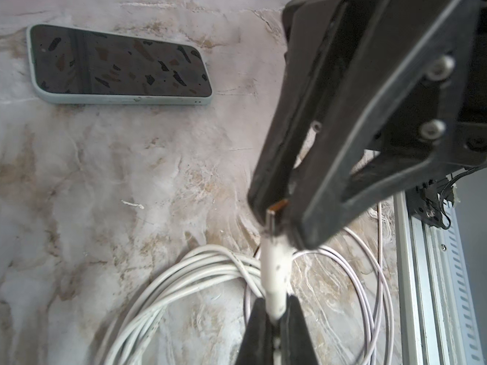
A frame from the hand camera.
### how much do i slide the jaws over and up or down so they're lined up on the phone located at x=88, y=66
A rough figure will do.
Left 17 cm, up 7 cm

### How far in the gripper's pointing direction does the phone located at x=88, y=66 lie beyond the fingertips? A rough figure will do.
17 cm

